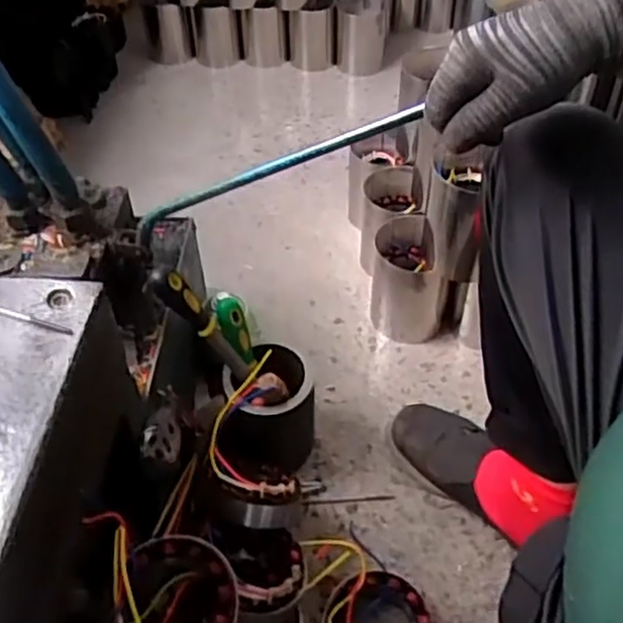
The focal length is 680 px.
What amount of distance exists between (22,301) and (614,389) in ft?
1.554

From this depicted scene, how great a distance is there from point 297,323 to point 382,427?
0.221 meters

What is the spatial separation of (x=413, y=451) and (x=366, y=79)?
1.021 metres

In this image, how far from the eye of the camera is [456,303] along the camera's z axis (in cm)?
105.3

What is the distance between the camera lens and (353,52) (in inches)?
62.47

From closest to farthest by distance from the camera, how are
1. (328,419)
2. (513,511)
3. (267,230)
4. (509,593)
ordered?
(509,593) < (513,511) < (328,419) < (267,230)

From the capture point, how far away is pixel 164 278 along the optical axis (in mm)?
733

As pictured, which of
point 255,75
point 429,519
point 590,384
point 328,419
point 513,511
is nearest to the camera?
point 590,384

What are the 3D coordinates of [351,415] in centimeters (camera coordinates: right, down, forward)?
(5.6, 14.1, 99.3)

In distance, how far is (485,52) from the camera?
1.442 ft

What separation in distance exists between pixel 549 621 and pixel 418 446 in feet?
1.432

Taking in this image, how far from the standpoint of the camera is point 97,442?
2.018ft

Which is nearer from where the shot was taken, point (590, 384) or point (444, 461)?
point (590, 384)

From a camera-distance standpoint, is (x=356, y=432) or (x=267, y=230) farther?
(x=267, y=230)

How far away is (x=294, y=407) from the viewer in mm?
834

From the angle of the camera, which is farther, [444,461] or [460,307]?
[460,307]

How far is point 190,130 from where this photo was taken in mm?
1441

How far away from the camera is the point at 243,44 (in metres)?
1.653

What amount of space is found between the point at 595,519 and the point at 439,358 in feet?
2.192

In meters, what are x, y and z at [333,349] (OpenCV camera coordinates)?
(0.034, 0.053, 1.071)

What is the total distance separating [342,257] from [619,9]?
79.8 cm

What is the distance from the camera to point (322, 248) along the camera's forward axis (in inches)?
47.68

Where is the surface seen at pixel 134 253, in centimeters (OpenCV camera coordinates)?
(-18.9, -6.5, 73.0)
